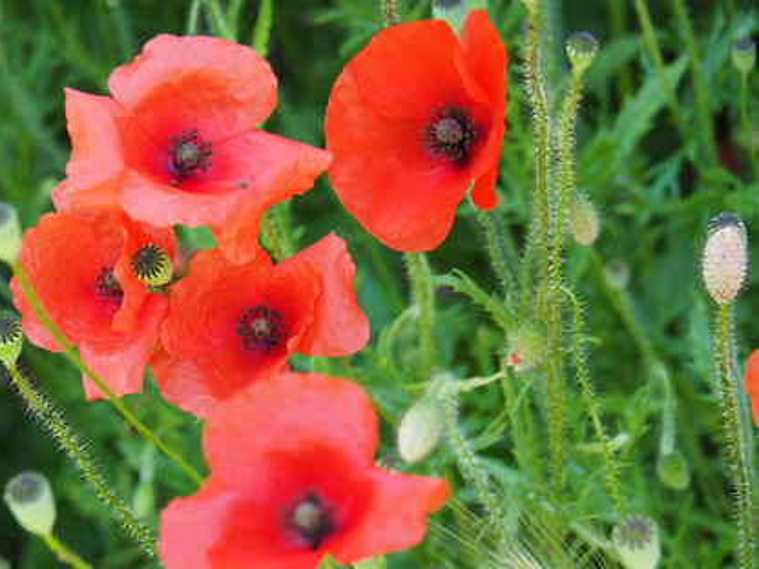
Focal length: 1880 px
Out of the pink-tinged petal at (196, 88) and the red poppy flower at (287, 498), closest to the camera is the red poppy flower.
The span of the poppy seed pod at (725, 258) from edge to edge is 0.9cm.
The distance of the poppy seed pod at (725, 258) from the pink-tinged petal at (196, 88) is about 13.4cm.
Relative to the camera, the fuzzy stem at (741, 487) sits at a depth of 42.8cm.
